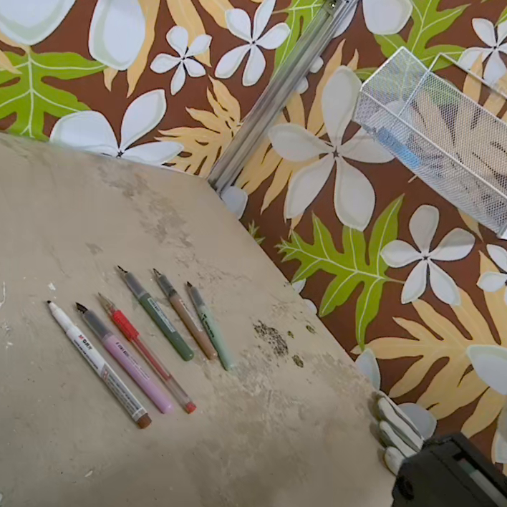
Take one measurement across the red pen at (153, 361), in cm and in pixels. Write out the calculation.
Actual size ≈ 13.8 cm
Edge pixels: (99, 294), (194, 411)
Size in pixels = √((194 - 99)² + (411 - 294)²) = 151 px
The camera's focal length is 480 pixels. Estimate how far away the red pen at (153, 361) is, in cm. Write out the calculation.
Distance from the camera = focal length · actual size / size in pixels = 480 · 13.8 / 151 = 43.9 cm
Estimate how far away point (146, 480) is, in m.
0.353
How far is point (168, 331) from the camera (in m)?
0.481
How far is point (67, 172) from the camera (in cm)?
57.9
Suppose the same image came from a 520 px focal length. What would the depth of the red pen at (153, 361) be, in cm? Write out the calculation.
Distance from the camera = focal length · actual size / size in pixels = 520 · 13.8 / 151 = 47.5 cm
